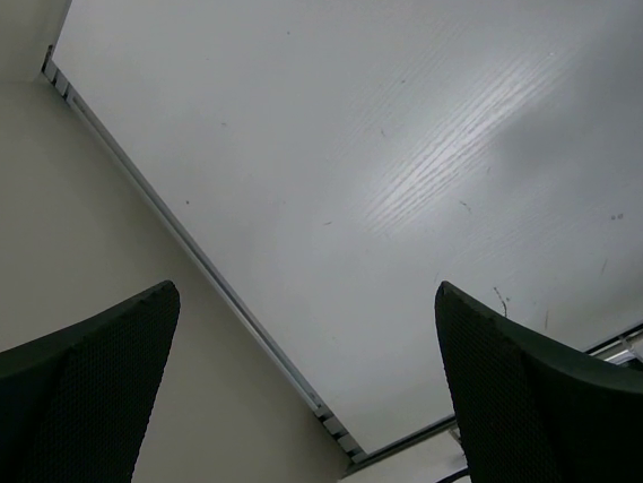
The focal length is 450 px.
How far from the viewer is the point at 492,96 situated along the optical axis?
1.230 ft

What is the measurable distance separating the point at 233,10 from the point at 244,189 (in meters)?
0.195

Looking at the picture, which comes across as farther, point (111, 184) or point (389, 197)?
point (111, 184)

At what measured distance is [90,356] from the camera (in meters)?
0.093

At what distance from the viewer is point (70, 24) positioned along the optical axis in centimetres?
59.3

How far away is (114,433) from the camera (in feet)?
0.341

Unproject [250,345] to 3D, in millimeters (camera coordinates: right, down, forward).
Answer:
(-100, 146, 625)

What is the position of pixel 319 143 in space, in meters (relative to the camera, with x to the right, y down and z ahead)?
(-0.002, -0.103, 0.466)

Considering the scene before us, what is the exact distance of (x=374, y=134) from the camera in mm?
434

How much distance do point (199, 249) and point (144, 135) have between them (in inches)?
6.65

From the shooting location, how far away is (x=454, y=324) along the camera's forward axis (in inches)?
4.85

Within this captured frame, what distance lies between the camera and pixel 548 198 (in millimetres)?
377

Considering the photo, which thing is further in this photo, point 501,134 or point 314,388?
point 314,388

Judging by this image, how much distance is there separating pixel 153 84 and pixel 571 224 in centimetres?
49.5

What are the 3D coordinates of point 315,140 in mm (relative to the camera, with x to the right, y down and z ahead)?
(-6, -106, 467)

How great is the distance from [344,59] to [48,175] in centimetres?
42.7

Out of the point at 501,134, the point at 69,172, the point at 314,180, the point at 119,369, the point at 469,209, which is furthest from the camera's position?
the point at 69,172

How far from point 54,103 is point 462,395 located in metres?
0.757

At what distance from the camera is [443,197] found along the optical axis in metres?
0.420

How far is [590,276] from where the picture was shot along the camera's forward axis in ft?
1.243

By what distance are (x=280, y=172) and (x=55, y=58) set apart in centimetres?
40.4

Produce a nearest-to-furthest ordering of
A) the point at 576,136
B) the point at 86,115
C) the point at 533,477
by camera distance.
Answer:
1. the point at 533,477
2. the point at 576,136
3. the point at 86,115

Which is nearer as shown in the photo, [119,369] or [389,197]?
[119,369]
